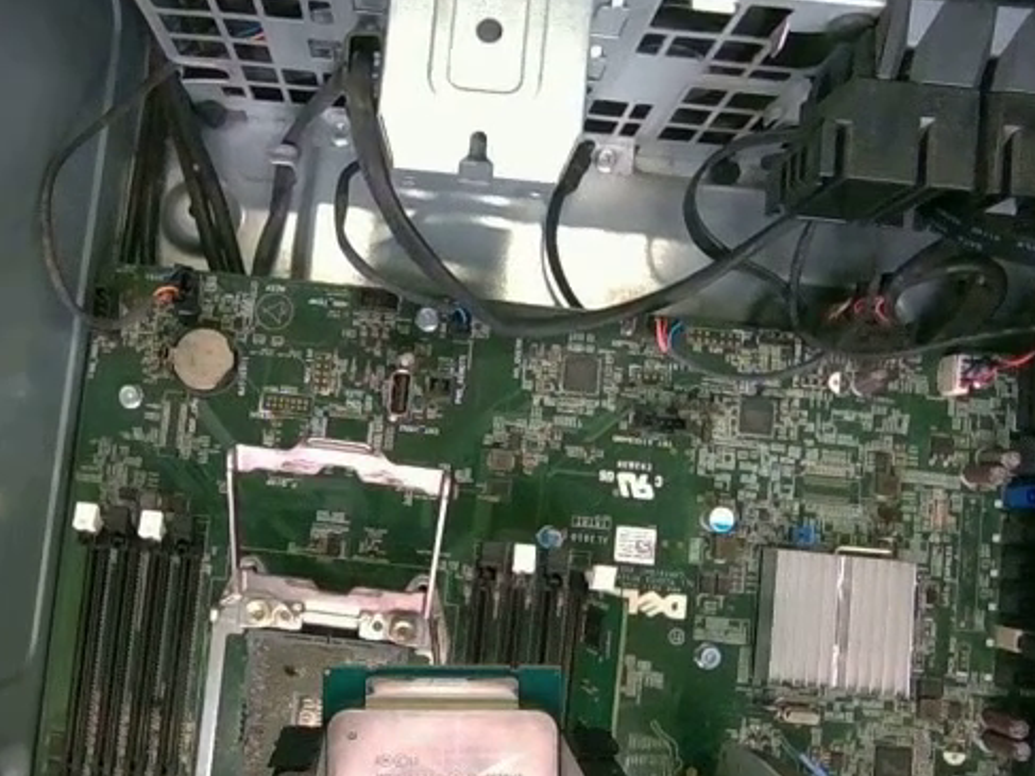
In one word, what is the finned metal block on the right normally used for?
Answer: Cooling
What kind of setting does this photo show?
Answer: Inside an open computer case
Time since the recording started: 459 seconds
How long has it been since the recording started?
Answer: It has been 459 seconds since the recording started.
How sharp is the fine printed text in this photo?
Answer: Blurry and hard to read
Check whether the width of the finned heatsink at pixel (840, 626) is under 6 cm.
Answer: Yep
